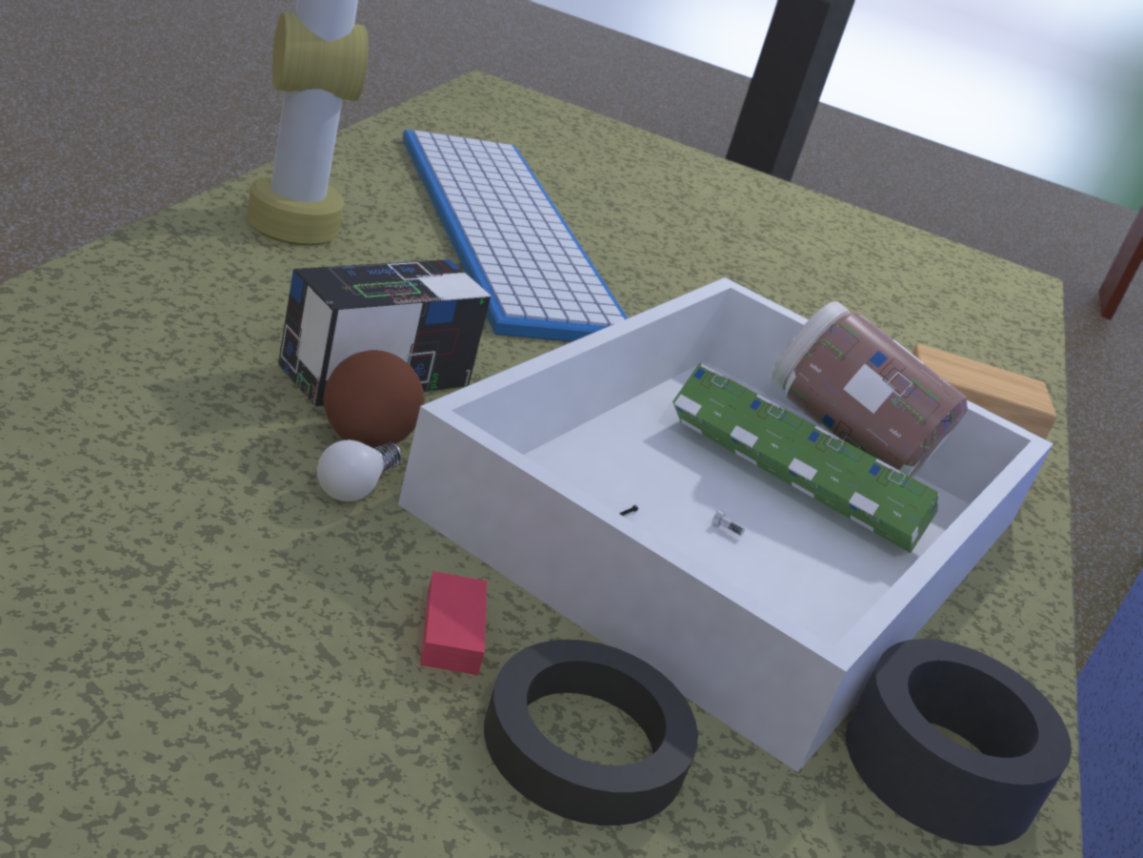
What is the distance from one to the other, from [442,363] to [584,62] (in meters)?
4.042

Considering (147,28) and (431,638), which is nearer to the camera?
(431,638)

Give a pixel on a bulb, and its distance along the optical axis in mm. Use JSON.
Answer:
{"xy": [354, 468], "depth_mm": 796}

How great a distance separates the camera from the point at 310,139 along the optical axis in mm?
1085

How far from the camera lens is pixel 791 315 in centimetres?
107.0

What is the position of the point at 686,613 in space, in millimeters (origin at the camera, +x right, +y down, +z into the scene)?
(64, 103, 723)

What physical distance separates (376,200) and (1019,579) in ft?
2.247

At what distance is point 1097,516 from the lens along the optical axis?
8.853 feet

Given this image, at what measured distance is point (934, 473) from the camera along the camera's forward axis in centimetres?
103.2

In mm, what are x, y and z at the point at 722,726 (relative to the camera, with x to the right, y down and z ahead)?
(85, 168, 728)

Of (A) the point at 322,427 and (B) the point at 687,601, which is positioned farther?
(A) the point at 322,427

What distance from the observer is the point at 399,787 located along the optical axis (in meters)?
0.629

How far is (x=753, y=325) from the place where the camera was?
42.75 inches

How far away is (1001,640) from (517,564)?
34.2 cm

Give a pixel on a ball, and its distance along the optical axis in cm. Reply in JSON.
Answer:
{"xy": [373, 398], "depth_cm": 83.4}

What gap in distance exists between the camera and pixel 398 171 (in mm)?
1330

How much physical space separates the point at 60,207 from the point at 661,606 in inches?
91.46

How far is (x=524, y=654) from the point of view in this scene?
700 millimetres

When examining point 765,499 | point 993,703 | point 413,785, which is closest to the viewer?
point 413,785
